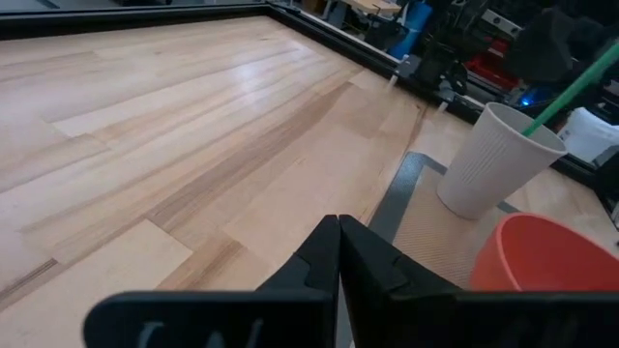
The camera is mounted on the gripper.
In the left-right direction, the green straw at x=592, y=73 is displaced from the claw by 212 millimetres right.
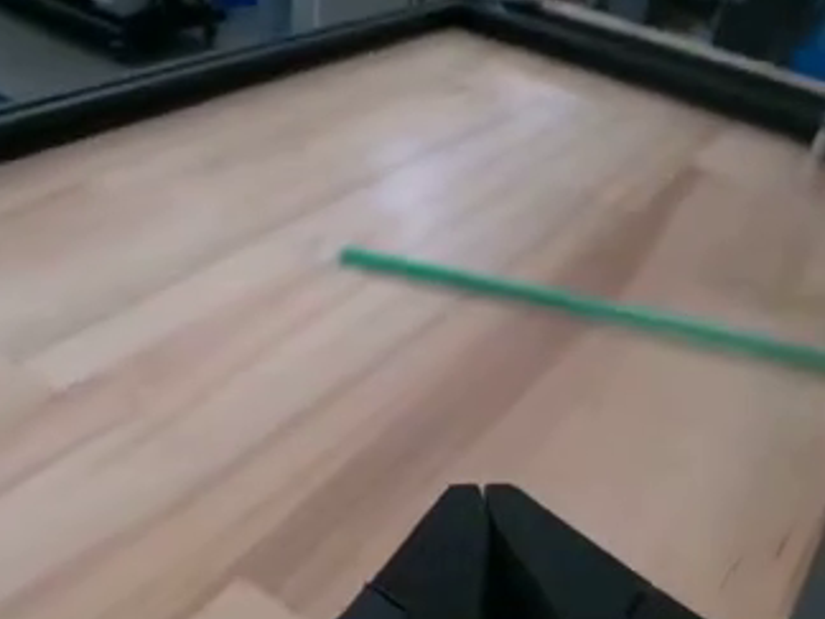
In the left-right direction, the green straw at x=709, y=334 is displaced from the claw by 119 millimetres right.
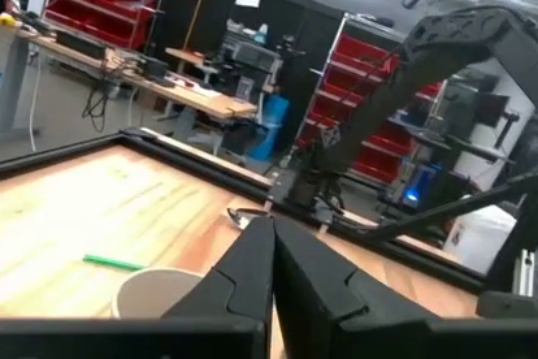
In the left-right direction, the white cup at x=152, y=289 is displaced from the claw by 62 millimetres left.
